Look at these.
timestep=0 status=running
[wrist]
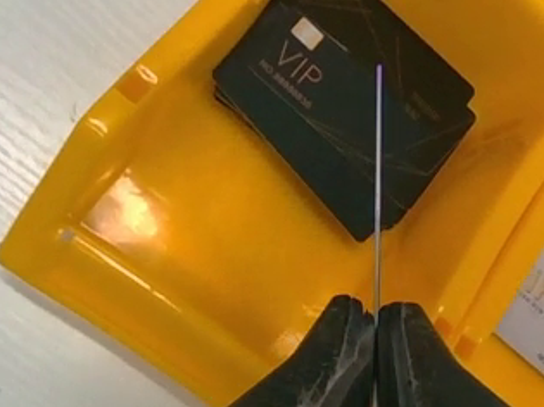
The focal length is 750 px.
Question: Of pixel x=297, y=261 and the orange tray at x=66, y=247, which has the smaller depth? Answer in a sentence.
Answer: Depth-wise, of pixel x=297, y=261 and the orange tray at x=66, y=247, the nearer is the orange tray at x=66, y=247.

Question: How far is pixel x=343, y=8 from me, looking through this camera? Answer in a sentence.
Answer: In this image, the depth of pixel x=343, y=8 is roughly 29.5 cm.

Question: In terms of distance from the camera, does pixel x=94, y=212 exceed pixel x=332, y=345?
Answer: yes

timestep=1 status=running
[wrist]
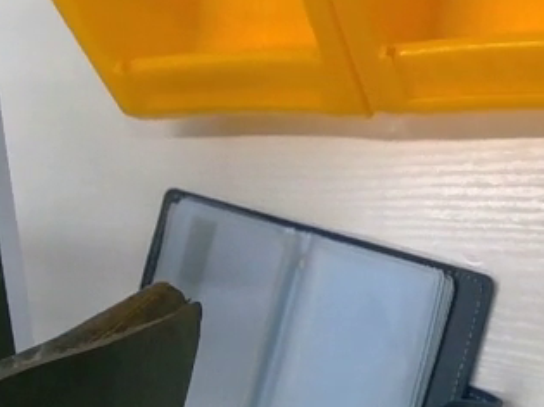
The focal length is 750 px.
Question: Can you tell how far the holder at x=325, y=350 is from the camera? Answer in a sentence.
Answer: The distance between the lens and the holder at x=325, y=350 is 28.9 cm.

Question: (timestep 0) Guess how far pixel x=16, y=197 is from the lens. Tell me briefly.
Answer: Measured from the camera, pixel x=16, y=197 is 27.3 cm away.

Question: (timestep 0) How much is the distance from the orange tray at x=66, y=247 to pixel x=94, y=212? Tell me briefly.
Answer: Straight-line distance, the orange tray at x=66, y=247 to pixel x=94, y=212: 4.3 cm.

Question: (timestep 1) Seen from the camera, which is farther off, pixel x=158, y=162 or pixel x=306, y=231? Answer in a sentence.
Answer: In terms of distance to the camera, between pixel x=158, y=162 and pixel x=306, y=231 the larger belongs to pixel x=158, y=162.

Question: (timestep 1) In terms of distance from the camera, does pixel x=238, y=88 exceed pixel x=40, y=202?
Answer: no

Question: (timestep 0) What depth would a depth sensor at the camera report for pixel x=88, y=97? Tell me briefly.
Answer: Looking through the camera, pixel x=88, y=97 is about 28.4 cm away.

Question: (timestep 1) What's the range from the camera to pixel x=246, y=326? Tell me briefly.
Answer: In camera coordinates, pixel x=246, y=326 has a depth of 31.3 cm.

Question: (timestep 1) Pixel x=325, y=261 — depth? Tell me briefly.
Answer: Pixel x=325, y=261 appears at a camera distance of 29.9 cm.

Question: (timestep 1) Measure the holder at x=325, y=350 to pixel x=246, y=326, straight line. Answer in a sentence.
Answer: The real-world distance between the holder at x=325, y=350 and pixel x=246, y=326 is approximately 4.0 cm.

